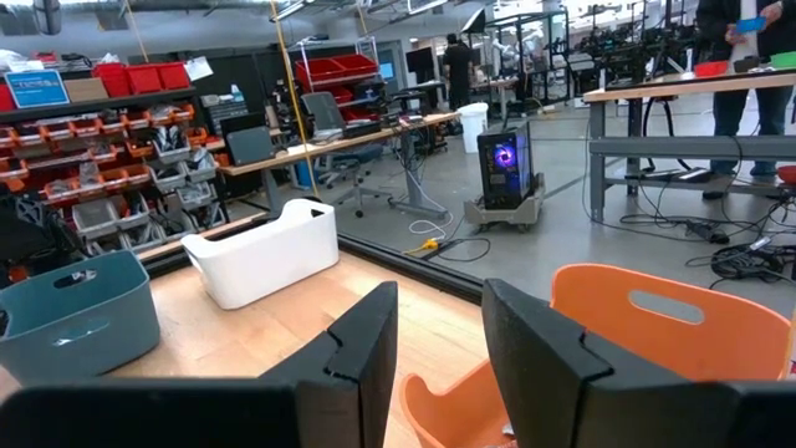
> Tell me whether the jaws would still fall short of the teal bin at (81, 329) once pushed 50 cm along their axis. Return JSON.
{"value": false}
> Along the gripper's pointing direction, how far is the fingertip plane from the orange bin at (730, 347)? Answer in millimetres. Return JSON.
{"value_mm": 113}
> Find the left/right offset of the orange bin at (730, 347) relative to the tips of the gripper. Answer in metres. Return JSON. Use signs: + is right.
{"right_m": 0.20}
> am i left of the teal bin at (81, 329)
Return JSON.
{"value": false}
